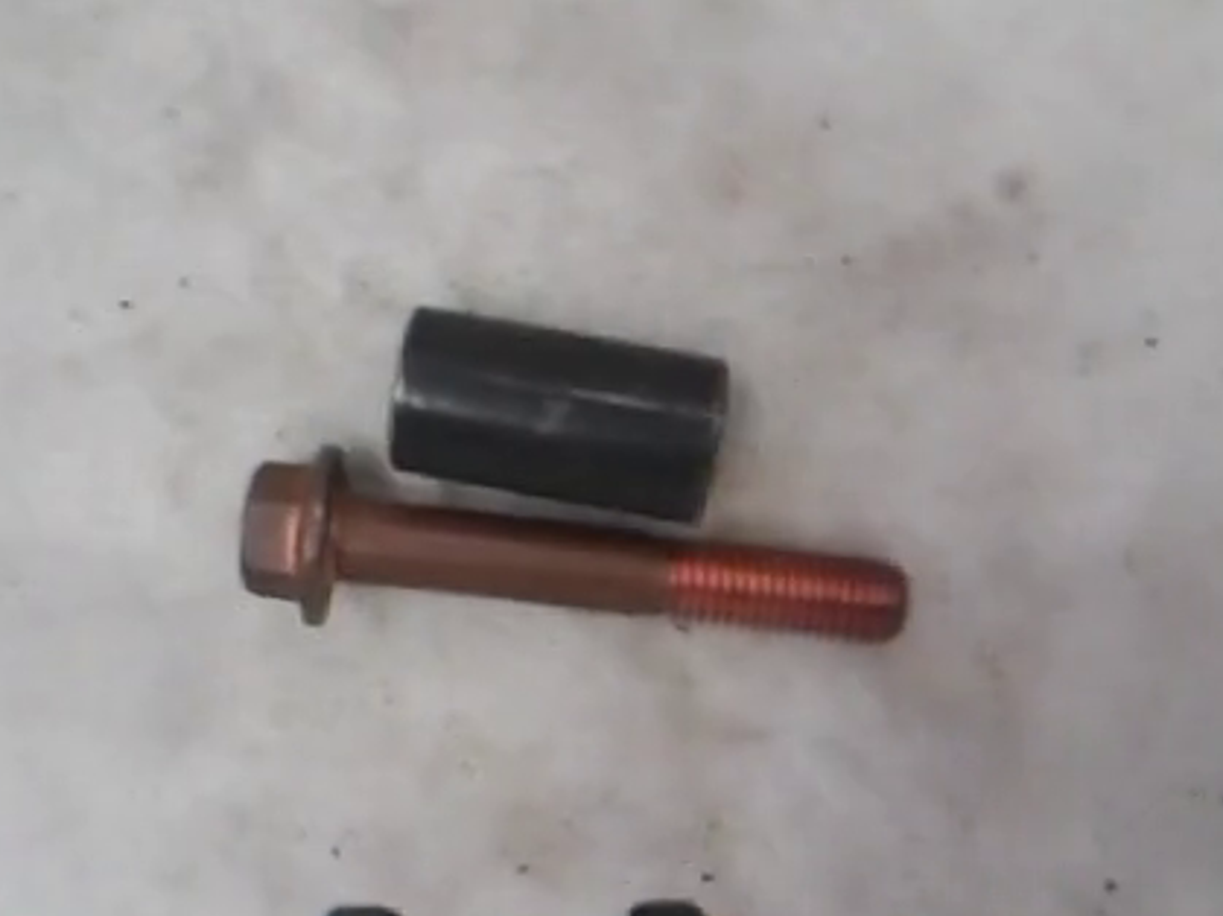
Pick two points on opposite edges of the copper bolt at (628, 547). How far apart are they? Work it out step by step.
Physical span ≈ 6.8 cm
Edges: (240, 533), (850, 555)
Apparent span = √((850 − 240)² + (555 − 533)²) = 610 px
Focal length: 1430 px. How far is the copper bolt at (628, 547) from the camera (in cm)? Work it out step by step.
Distance from the camera = focal length × physical span ÷ apparent span = 1430 × 6.8 ÷ 610 = 15.9 cm
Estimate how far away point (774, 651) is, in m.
0.170
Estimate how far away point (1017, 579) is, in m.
0.163
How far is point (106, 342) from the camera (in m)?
0.163
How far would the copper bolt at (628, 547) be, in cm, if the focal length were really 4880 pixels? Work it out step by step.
Distance from the camera = focal length × physical span ÷ apparent span = 4880 × 6.8 ÷ 610 = 54.4 cm
